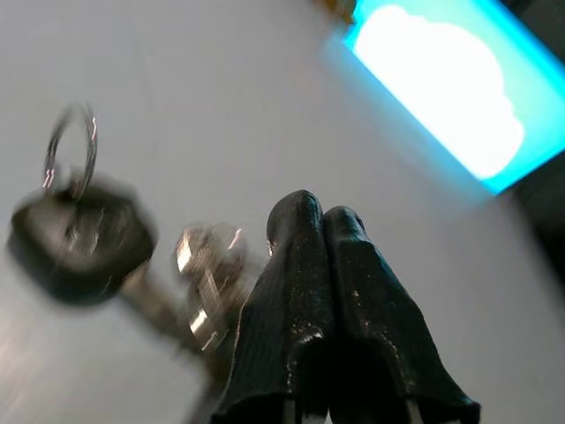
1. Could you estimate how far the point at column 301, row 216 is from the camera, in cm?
Around 8.5 centimeters.
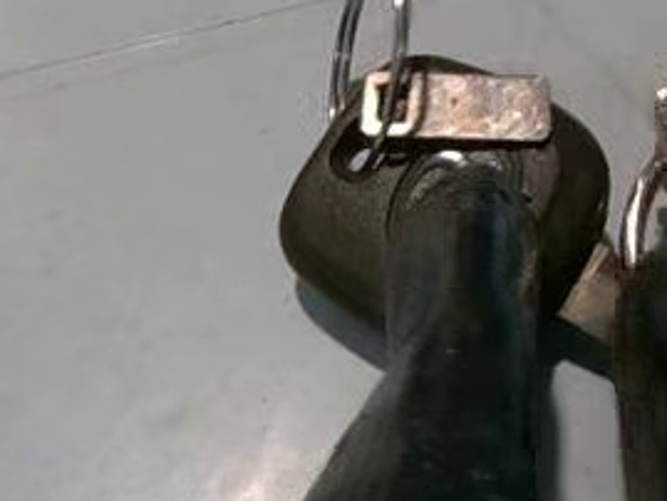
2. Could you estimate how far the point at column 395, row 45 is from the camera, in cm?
Around 13.1 centimeters.
